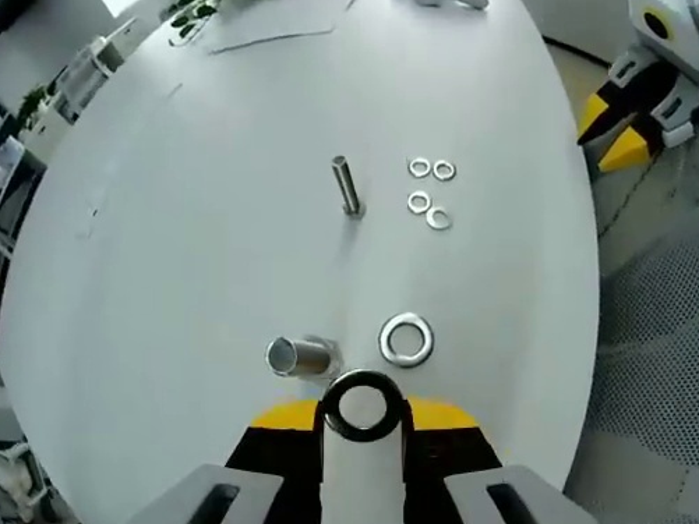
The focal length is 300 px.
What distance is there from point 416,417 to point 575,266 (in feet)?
0.613

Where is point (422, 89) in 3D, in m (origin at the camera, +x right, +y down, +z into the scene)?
(0.075, -0.181, 0.265)

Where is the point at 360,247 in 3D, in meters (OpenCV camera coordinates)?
(0.008, -0.011, 0.216)

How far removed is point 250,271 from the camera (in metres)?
0.225

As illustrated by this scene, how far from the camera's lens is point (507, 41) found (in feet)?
0.942

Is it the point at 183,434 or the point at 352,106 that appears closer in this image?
the point at 183,434

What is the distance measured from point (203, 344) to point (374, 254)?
0.155 meters

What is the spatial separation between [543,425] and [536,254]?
12.6 centimetres

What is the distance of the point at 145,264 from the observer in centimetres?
25.1

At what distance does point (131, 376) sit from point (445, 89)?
430mm

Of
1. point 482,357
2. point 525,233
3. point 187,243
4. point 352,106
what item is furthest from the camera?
point 352,106

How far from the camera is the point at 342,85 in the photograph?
0.939ft

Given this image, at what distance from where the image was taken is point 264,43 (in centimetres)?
36.9

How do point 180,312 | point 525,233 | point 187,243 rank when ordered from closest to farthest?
point 525,233 → point 180,312 → point 187,243

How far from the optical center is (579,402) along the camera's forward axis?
5.75 inches

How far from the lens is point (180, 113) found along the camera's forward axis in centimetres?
33.7

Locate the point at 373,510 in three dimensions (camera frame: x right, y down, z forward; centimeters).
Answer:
(1.5, 17.1, 14.9)

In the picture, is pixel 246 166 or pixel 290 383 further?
pixel 246 166

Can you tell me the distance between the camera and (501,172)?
0.217m

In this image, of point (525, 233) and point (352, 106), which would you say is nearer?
point (525, 233)

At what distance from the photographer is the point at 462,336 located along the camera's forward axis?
182mm

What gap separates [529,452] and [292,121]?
1.170ft

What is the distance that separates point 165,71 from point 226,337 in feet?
1.911
